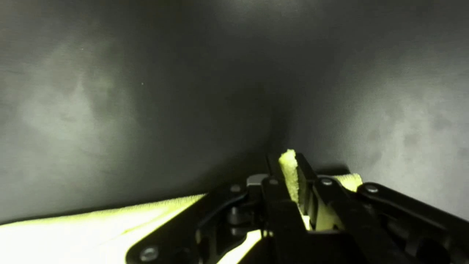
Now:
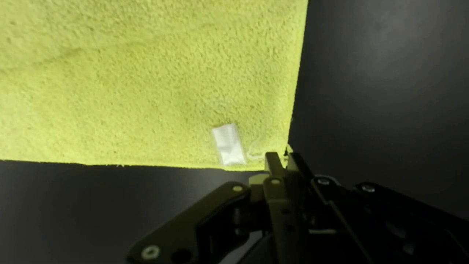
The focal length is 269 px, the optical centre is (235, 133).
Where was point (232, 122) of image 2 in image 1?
out of view
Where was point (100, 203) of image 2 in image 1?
out of view
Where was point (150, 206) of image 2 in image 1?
out of view
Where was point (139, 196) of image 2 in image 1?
out of view
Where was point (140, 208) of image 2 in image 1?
out of view
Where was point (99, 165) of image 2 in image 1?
out of view
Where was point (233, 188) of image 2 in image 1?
on the gripper
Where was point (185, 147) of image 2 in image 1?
out of view
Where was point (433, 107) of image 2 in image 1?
out of view
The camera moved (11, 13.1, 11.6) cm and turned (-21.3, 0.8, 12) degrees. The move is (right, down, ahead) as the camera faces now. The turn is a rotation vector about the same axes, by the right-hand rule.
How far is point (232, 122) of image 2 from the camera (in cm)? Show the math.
Same point in image 1: out of view, so can't triangulate
Depth by eye: about 19.0 cm
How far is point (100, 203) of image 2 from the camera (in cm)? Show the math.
Same point in image 1: out of view, so can't triangulate
Depth by eye: about 23.6 cm
